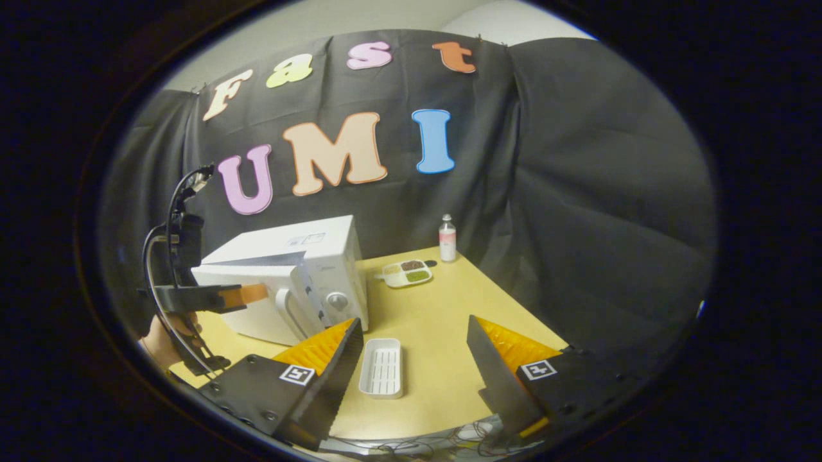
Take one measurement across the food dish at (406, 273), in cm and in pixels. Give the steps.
Actual size: about 17.0 cm
Edges: (381, 278), (430, 269)
Apparent size = sqrt((430 - 381)^2 + (278 - 269)^2) = 50 px
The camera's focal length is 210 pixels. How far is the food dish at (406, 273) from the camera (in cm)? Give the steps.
Distance = focal length * actual size / apparent size = 210 * 17.0 / 50 = 71.4 cm
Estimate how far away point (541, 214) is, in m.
0.725
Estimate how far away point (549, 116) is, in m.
0.542
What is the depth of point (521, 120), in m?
0.680
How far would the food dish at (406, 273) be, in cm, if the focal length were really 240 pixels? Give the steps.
Distance = focal length * actual size / apparent size = 240 * 17.0 / 50 = 81.6 cm
